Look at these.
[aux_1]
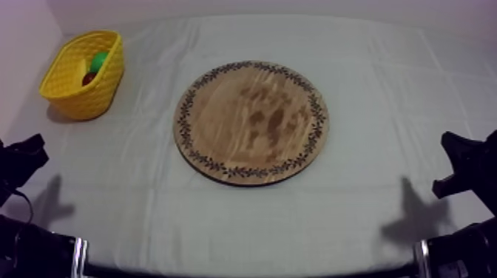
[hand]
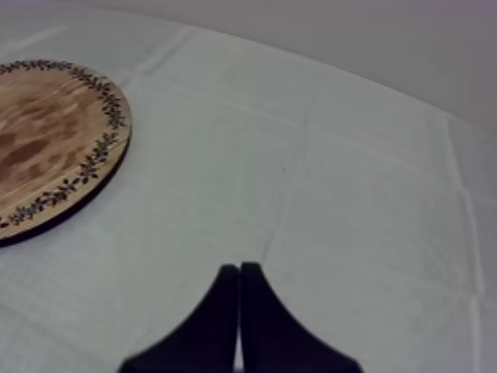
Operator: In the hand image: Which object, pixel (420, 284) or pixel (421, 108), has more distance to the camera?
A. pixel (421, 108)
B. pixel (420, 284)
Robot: A.
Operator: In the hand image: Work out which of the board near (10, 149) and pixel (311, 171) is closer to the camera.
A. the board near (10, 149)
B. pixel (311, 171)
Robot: A.
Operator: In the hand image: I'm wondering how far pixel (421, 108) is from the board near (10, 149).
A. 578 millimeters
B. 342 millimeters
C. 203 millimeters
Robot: A.
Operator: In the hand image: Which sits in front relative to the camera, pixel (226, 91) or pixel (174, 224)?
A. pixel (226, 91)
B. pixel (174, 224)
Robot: B.
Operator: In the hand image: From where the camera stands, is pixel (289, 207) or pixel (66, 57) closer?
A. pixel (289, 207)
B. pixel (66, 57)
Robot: A.
